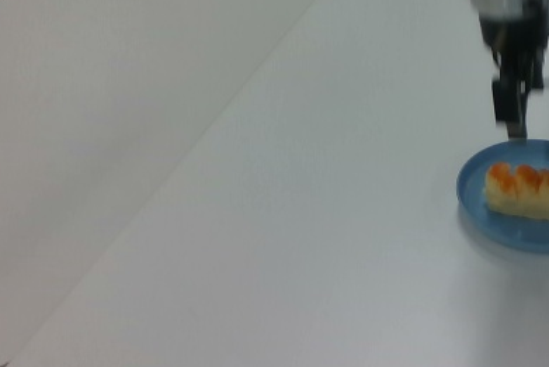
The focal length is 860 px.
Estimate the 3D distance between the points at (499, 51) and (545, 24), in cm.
5.5
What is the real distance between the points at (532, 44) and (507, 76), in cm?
4.3
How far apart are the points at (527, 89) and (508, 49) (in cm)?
5.7
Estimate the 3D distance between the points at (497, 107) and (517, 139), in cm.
6.2
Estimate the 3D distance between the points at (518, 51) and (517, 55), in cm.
0.6
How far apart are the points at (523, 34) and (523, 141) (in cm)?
13.8
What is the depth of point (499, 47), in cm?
90.7
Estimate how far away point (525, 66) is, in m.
0.94
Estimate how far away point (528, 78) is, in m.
0.93
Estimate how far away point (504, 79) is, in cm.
90.9
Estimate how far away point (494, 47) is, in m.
0.91
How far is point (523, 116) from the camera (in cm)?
93.7
